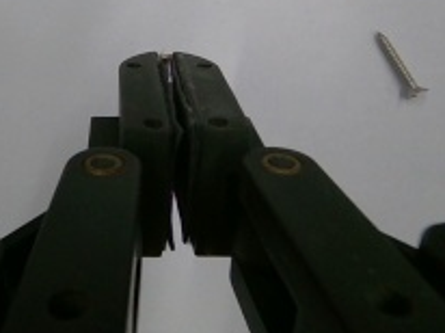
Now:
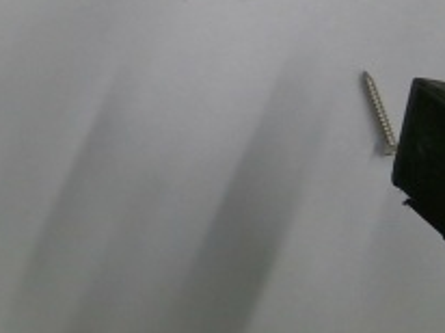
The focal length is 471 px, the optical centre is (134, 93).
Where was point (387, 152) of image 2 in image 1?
[412, 95]
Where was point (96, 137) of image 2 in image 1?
hidden
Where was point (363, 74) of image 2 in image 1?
[378, 35]
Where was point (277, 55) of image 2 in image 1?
[303, 32]
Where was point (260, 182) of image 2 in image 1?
[311, 141]
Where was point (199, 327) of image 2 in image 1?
hidden
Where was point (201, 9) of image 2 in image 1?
[231, 7]
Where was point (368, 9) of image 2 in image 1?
out of view
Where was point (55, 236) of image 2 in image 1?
hidden
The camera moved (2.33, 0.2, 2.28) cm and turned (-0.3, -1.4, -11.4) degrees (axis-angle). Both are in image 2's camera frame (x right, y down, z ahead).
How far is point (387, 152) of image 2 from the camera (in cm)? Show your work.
In image 1: (412, 95)
Lens distortion: small
Without the rotation = (412, 95) rotated by (0.3, 1.4, 11.4) degrees = (422, 149)
Shift in x = 422 - 387 = 35 px
Pixels from centre = 422 - 134 = 288 px
Depth = (focal length × move right - pixels from centre × move ahead) / shift = (471 × 2.33 - 288 × 2.28) / 35 = (1097.43 - 656.64) / 35 = 440.79 / 35 = 12.6 cm
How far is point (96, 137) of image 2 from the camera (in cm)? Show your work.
In image 1: hidden, so can't triangulate
Depth by eye ≈ 13.8 cm
